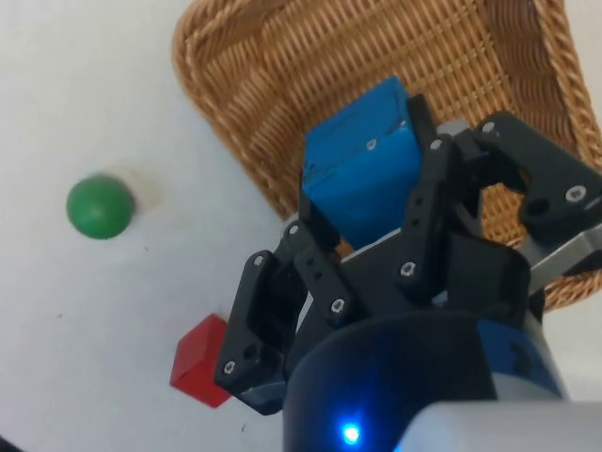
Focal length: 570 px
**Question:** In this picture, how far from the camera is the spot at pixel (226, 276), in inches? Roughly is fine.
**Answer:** 19 inches

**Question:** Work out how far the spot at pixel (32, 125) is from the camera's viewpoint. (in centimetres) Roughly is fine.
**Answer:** 39 centimetres

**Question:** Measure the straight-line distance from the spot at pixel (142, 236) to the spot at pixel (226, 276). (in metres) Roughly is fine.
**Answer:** 0.07 metres

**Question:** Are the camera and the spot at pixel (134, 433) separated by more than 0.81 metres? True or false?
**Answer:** false

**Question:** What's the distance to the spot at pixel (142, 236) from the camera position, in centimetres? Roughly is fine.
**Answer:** 45 centimetres

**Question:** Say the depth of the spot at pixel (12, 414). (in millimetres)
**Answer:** 585 millimetres

